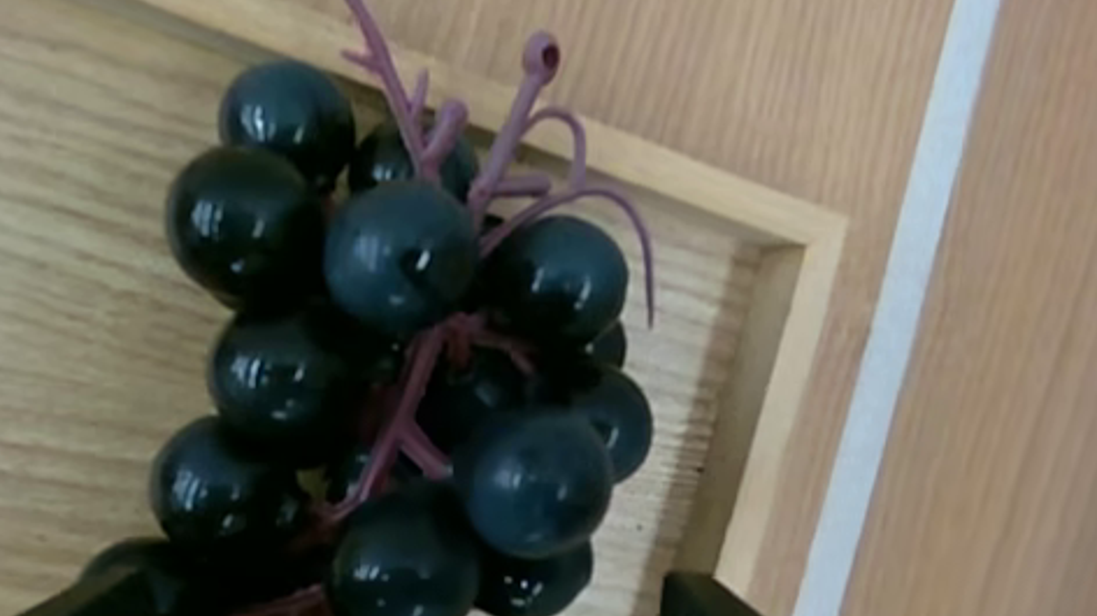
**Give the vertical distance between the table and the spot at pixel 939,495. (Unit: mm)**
0 mm

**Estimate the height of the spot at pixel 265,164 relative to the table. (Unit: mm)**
46 mm

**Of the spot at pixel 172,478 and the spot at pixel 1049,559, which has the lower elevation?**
the spot at pixel 1049,559

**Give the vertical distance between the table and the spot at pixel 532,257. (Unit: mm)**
46 mm

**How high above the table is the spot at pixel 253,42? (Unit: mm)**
23 mm

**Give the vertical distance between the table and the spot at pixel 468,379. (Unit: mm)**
39 mm

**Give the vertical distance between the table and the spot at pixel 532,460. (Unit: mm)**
63 mm

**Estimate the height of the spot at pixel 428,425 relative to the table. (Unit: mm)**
38 mm

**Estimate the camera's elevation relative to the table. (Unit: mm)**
173 mm

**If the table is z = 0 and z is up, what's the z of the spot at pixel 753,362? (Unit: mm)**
18 mm

